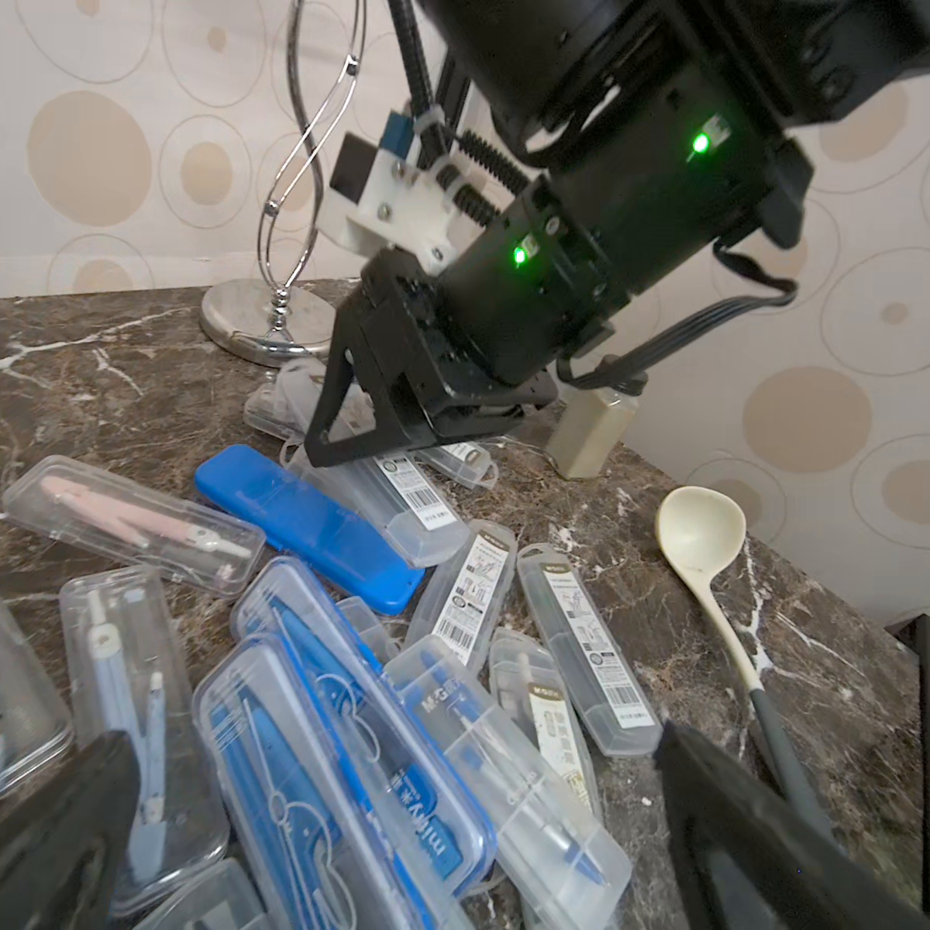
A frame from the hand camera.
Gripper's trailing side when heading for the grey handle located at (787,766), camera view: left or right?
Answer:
Left.
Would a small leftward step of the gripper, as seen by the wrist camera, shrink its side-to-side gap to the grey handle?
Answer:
No.
